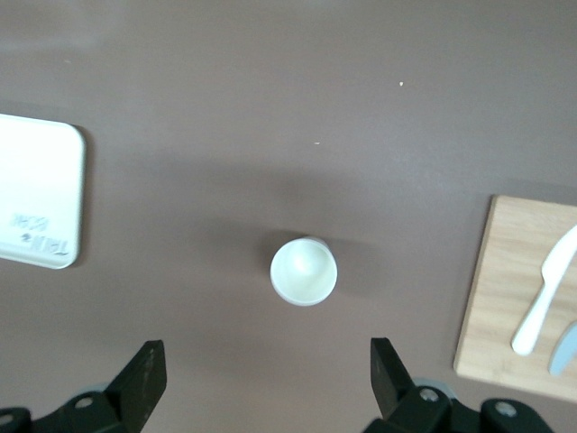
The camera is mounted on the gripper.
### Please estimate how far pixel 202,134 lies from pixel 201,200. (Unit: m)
0.091m

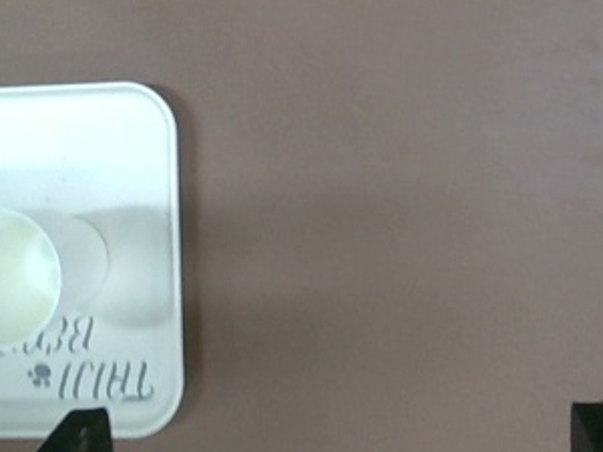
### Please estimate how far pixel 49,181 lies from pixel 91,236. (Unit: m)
0.047m

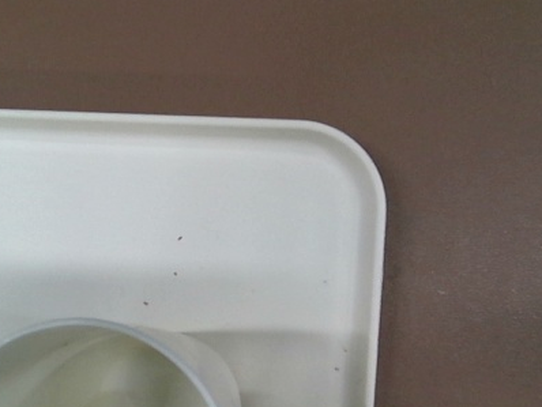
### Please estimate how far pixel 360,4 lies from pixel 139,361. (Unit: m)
0.168m

